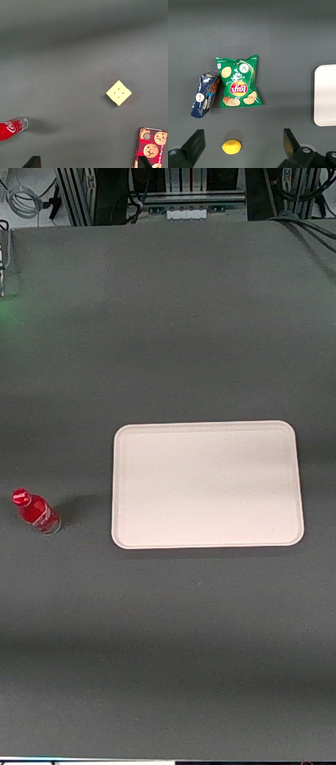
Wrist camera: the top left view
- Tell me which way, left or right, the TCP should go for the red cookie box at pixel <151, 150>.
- Right, as far as I can tell.
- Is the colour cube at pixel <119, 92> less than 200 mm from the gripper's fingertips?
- No.
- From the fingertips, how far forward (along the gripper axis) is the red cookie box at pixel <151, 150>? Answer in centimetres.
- 35.8 cm ahead.
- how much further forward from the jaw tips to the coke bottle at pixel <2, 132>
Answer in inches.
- Around 11.3 in forward.
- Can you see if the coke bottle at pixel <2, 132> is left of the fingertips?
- Yes.
